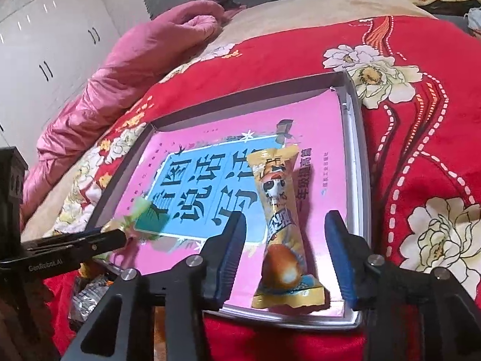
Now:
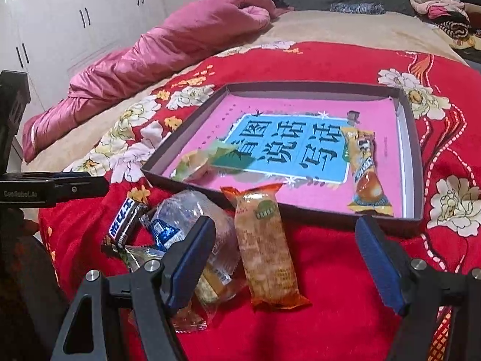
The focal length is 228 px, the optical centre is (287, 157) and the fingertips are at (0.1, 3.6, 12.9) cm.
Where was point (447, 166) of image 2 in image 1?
[423, 184]
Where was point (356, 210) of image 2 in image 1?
[262, 307]
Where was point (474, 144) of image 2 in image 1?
[464, 132]
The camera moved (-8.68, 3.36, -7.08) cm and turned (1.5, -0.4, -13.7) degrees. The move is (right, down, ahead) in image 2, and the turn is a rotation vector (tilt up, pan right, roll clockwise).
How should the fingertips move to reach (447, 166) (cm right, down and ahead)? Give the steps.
Match in image 1: (423, 184)
Lens distortion: too large to triangulate
Estimated depth: about 19.8 cm
Right of the camera: about 16.9 cm
Down from the camera: about 0.8 cm
Offset = (right, down, depth) - fingertips = (16.9, 0.8, 19.8) - (0.1, 3.6, 12.9) = (16.8, -2.8, 6.9) cm
Is that point where the fingertips would close? no
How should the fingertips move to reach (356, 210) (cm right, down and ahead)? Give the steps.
Match in image 1: (262, 307)
Lens distortion: too large to triangulate
Estimated depth: about 17.3 cm
Right of the camera: about 5.6 cm
Down from the camera: about 4.2 cm
Offset = (right, down, depth) - fingertips = (5.6, 4.2, 17.3) - (0.1, 3.6, 12.9) = (5.5, 0.6, 4.4) cm
Is that point where the fingertips would close? no
